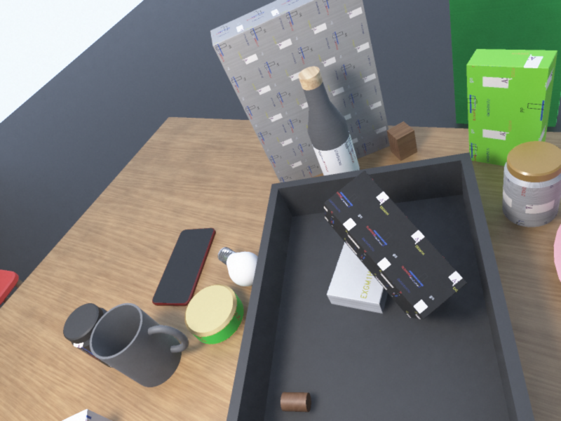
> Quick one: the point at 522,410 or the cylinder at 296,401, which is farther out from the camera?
the cylinder at 296,401
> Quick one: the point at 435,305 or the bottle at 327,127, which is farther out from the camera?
the bottle at 327,127
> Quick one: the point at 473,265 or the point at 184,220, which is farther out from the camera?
the point at 184,220
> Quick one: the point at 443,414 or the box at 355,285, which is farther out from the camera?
the box at 355,285
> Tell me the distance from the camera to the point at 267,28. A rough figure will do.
about 58 cm
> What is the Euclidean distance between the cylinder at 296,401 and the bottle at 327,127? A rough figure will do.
about 37 cm
